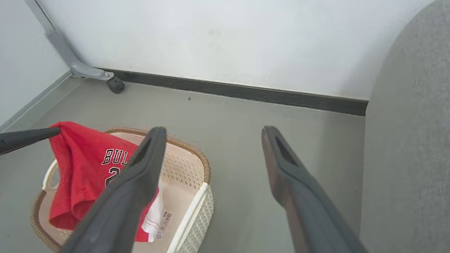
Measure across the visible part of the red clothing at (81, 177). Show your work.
True span ≈ 13.7 cm
Edge pixels: (65, 228), (97, 130)
Apparent span = √((97 − 65)² + (228 − 130)²) = 103 px
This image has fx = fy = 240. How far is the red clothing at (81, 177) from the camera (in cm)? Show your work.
Depth = focal length × true span / apparent span = 240 × 13.7 / 103 = 31.9 cm
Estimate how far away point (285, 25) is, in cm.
50.3
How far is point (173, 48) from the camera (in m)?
0.69
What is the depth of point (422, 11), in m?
0.32
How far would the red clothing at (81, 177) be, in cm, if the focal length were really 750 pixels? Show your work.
Depth = focal length × true span / apparent span = 750 × 13.7 / 103 = 99.8 cm
